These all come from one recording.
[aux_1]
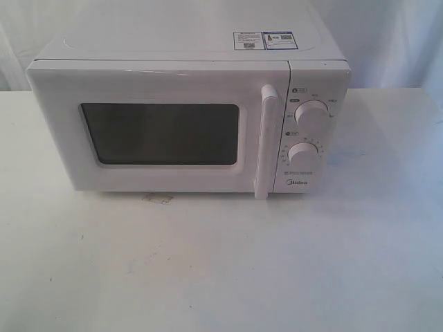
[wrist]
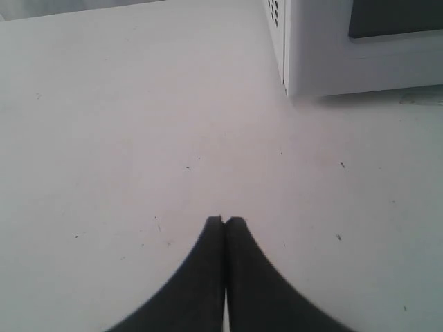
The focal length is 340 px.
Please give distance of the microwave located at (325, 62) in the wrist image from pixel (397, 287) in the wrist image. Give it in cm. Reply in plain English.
From the microwave located at (325, 62) in the wrist image to pixel (397, 287) in the wrist image it is 19.4 cm.
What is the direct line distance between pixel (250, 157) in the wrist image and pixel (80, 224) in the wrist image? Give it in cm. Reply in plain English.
Pixel (80, 224) in the wrist image lies at a distance from pixel (250, 157) in the wrist image of about 16.1 cm.
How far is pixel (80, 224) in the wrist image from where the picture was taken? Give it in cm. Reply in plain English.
Pixel (80, 224) in the wrist image appears at a camera distance of 28.7 cm.
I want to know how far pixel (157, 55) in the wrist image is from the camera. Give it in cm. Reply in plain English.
Pixel (157, 55) in the wrist image sits 51.3 cm from the camera.
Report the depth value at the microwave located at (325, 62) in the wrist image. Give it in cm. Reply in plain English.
In camera coordinates, the microwave located at (325, 62) in the wrist image has a depth of 31.5 cm.
